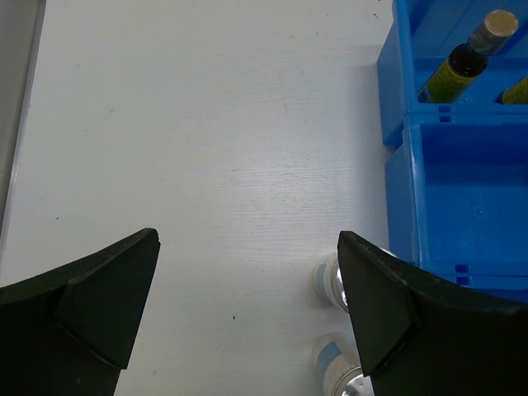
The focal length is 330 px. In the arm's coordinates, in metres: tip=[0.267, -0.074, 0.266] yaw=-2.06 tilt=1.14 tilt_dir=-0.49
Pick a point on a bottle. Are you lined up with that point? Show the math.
Bottle: at (466, 62)
Spot straight below the gripper: (258, 267)
Gap right in the image ≈ 0.209 m
Gap up in the image ≈ 0.192 m
Image right, in the arm's axes = (cos(yaw), sin(yaw)) = (cos(-2.06), sin(-2.06)) = (-0.470, -0.883)
Image up, in the arm's axes = (-sin(yaw), cos(yaw)) = (0.883, -0.470)
Move = gap right × image right + gap up × image up = 0.209 × (-0.470, -0.883) + 0.192 × (0.883, -0.470) = (0.071, -0.275) m
Goal = tip + move = (0.267, -0.074) + (0.071, -0.275) = (0.338, -0.349) m
Length of the move = √(0.071² + (-0.275)²) = 0.284 m
Lined up (within 0.02 m)? 0.284 ≥ 0.02, so no
